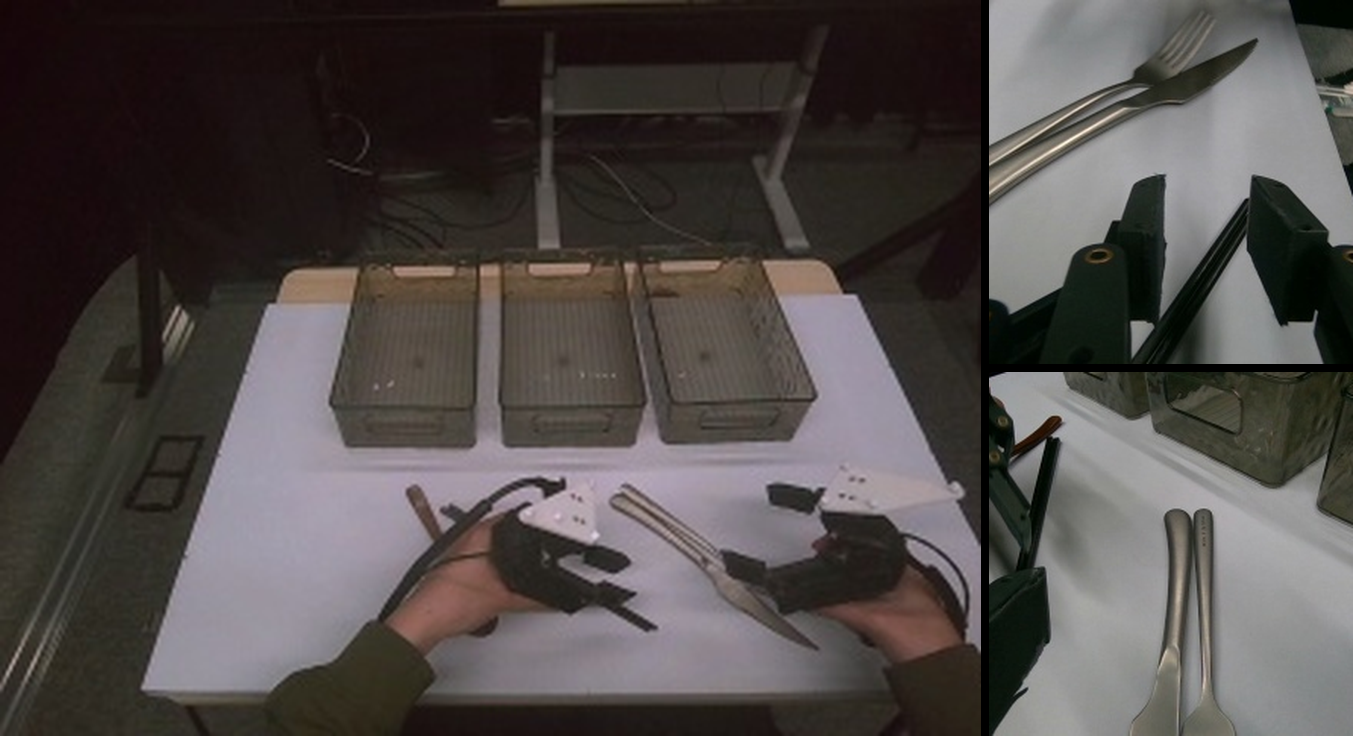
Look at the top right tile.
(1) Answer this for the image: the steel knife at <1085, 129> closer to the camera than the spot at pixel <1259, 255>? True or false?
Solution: false
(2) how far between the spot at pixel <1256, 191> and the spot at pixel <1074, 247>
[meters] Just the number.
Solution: 0.085
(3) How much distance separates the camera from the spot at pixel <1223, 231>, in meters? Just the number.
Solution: 0.150
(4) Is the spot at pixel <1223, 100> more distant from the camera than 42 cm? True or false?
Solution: false
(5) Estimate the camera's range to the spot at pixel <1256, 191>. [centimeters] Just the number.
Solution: 9.2
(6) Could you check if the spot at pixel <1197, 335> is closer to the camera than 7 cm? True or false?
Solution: false
